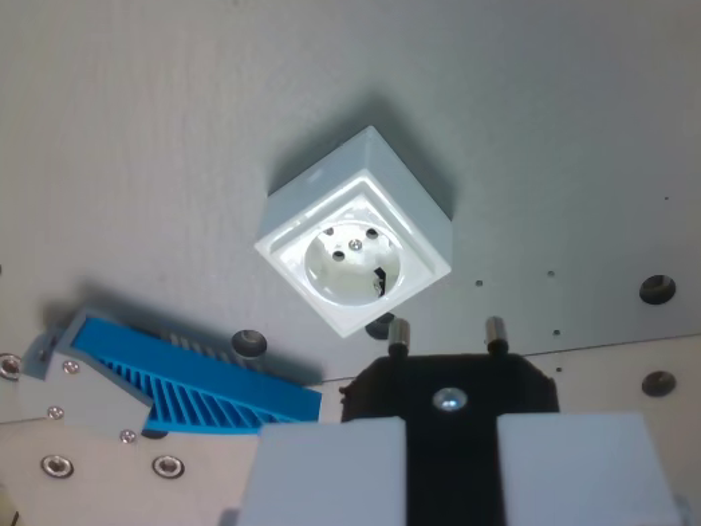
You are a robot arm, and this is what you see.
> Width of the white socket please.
2.9 inches
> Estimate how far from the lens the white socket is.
13.8 inches
